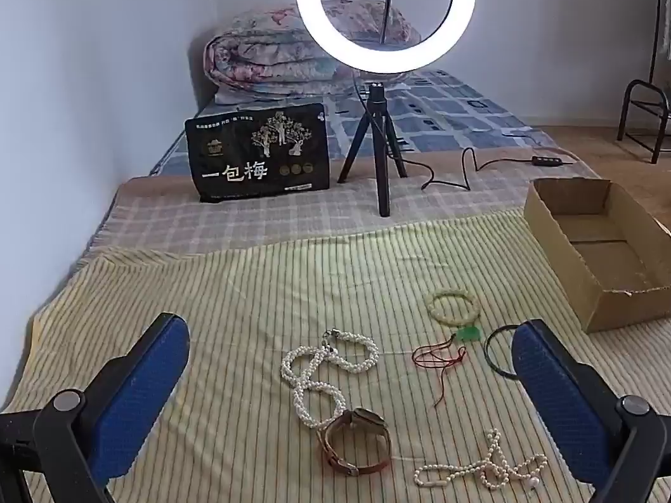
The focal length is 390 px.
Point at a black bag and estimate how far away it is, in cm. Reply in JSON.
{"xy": [251, 152], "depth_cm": 63.0}
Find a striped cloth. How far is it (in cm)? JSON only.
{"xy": [230, 490], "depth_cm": 24.1}
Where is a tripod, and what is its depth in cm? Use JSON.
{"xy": [375, 110], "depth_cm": 59.6}
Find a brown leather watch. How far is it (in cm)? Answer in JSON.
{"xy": [361, 418], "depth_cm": 29.0}
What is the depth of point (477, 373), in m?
0.34
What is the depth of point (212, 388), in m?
0.33
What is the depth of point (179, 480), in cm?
24.4
